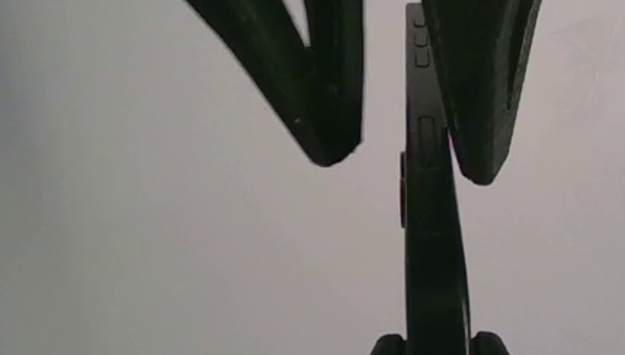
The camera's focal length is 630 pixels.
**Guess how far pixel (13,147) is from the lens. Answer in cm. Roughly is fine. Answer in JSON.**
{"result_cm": 52}

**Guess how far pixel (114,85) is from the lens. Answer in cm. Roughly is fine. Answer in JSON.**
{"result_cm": 52}

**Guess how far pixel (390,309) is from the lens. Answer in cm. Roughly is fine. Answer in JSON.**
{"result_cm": 59}

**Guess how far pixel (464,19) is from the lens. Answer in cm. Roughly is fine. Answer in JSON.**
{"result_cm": 9}

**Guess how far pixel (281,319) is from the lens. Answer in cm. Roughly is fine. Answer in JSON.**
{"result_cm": 58}

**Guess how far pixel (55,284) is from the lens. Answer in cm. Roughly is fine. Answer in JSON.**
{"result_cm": 55}

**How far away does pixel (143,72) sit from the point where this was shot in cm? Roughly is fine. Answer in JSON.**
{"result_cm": 52}

